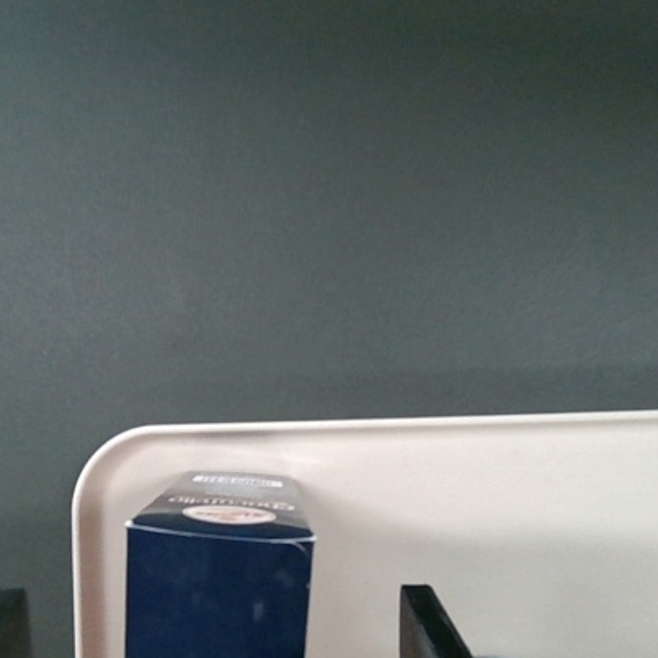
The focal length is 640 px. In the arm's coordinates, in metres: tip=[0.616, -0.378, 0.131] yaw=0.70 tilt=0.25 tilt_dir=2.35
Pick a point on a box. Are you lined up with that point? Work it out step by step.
Box: at (221, 551)
Where the gripper would land: (211, 580)
Error right in the picture ≈ 0.003 m
Error up in the picture ≈ 0.008 m
Picture right, in the arm's axes = (cos(yaw), sin(yaw)) = (cos(0.70), sin(0.70)) = (0.765, 0.644)
Picture up, in the arm's axes = (-sin(yaw), cos(yaw)) = (-0.644, 0.765)
Move = error right * picture right + error up * picture up = 0.003 * (0.765, 0.644) + 0.008 * (-0.644, 0.765) = (-0.003, 0.008) m
Target = tip + move = (0.616, -0.378) + (-0.003, 0.008) = (0.613, -0.370) m
Distance to move = sqrt((-0.003)^2 + 0.008^2) = 0.009 m
Lined up (within 0.02 m)? 0.009 < 0.02, so yes
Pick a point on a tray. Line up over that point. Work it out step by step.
Tray: at (595, 547)
Where the gripper would land: (211, 580)
Error right in the picture ≈ 0.157 m
Error up in the picture ≈ -0.012 m, ignoring height (the point only appears above the landing spot because of the viewpoint)
Picture right, in the arm's axes = (cos(yaw), sin(yaw)) = (cos(0.70), sin(0.70)) = (0.765, 0.644)
Picture up, in the arm's axes = (-sin(yaw), cos(yaw)) = (-0.644, 0.765)
Move = error right * picture right + error up * picture up = 0.157 * (0.765, 0.644) + (-0.012) * (-0.644, 0.765) = (0.128, 0.092) m
Target = tip + move = (0.616, -0.378) + (0.128, 0.092) = (0.744, -0.286) m
Distance to move = sqrt(0.128^2 + 0.092^2) = 0.158 m
Lined up already (within 0.02 m)? 0.158 >= 0.02, so no
